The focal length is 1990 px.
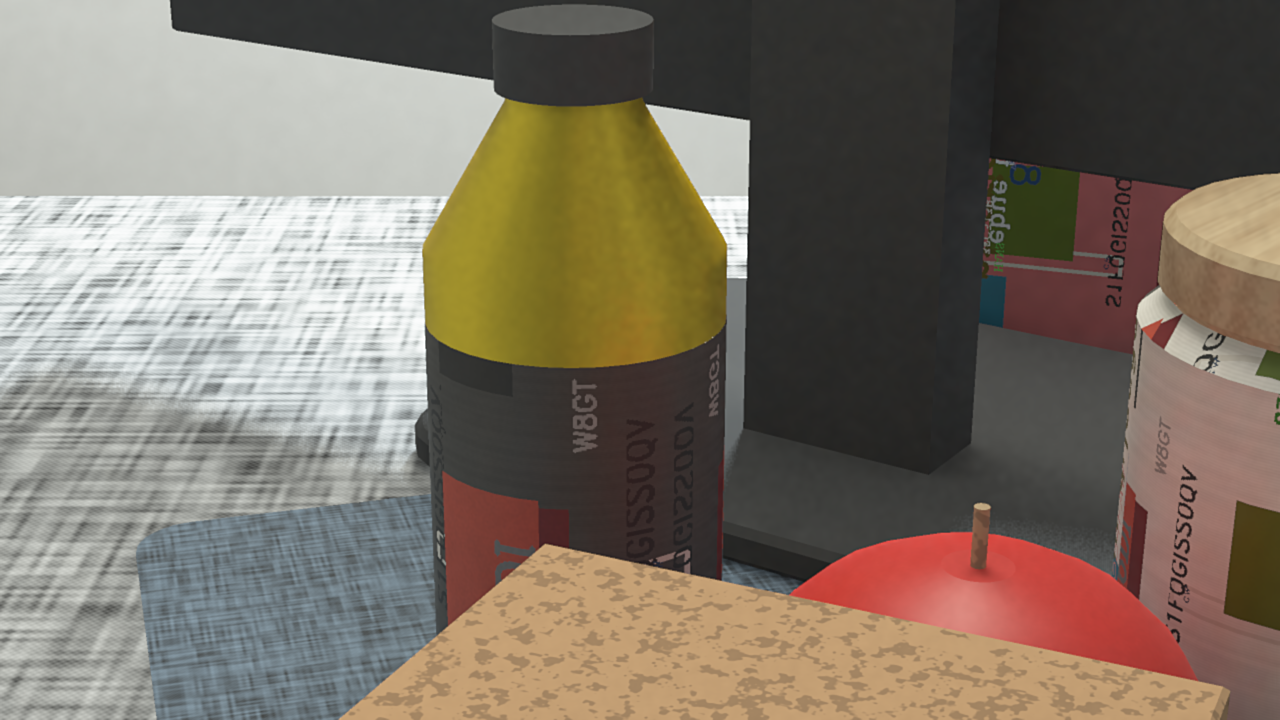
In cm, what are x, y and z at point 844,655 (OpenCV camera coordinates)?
(2.5, 3.6, 24.1)

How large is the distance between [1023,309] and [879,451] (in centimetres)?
12.6

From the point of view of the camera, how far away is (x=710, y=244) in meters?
0.38

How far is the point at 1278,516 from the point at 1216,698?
11.1 cm

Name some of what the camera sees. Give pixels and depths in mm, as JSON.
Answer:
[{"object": "bottle", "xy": [573, 321], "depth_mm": 360}]

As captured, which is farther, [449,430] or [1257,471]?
[449,430]

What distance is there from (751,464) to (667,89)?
0.360ft

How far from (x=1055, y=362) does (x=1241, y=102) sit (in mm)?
137

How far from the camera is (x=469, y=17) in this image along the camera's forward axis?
58.0 centimetres

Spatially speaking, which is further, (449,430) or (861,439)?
(861,439)

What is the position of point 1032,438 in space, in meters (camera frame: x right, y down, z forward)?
(0.104, 0.021, 0.528)

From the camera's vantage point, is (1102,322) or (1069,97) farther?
(1102,322)

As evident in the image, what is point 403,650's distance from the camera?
440 mm

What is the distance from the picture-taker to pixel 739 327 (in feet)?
2.00

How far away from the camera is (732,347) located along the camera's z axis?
0.59 meters

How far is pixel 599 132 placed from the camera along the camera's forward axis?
14.32 inches

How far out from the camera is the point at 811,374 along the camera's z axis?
517 mm

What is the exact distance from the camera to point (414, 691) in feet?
0.76
